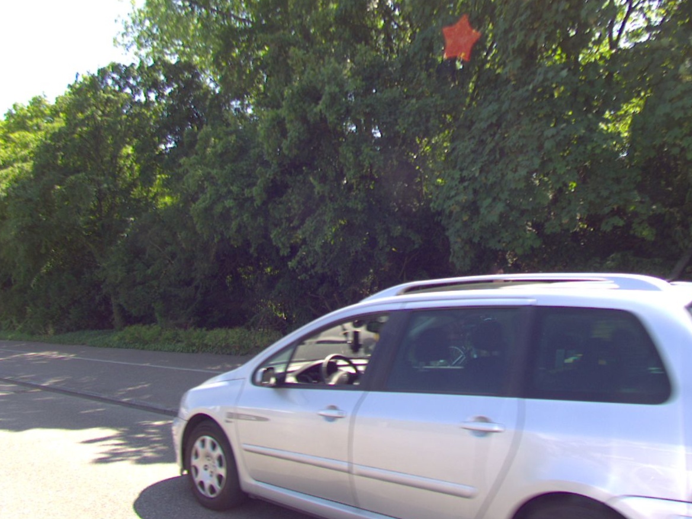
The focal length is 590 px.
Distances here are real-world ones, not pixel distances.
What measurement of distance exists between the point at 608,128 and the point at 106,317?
1922 centimetres

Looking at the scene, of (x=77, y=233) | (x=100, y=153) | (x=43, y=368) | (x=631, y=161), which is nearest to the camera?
(x=631, y=161)

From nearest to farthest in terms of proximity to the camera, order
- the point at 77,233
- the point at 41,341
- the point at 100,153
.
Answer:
the point at 41,341 → the point at 100,153 → the point at 77,233

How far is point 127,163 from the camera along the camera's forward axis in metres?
27.0

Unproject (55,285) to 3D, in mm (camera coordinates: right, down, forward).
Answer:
(-11563, 1037, 23769)

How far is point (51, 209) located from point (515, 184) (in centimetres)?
2069

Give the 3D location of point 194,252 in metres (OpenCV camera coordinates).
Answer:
(-4.46, -0.20, 17.55)

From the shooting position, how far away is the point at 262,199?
1443 centimetres

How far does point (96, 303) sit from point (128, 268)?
4780 mm

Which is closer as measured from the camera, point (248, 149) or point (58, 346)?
point (248, 149)

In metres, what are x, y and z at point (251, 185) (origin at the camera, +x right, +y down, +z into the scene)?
(-2.08, -1.58, 13.21)

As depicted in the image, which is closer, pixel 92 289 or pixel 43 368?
pixel 43 368

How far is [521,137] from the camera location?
353 inches

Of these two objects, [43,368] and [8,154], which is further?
[8,154]

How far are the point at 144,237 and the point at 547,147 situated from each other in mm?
15822

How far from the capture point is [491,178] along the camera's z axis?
9170 millimetres

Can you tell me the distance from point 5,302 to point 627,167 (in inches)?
1120

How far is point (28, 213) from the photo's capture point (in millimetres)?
22739

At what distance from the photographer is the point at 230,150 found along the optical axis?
13.3 metres

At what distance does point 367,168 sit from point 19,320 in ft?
62.0

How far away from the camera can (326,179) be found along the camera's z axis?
512 inches

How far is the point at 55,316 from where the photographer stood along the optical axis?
23519mm

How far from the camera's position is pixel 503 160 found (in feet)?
29.8
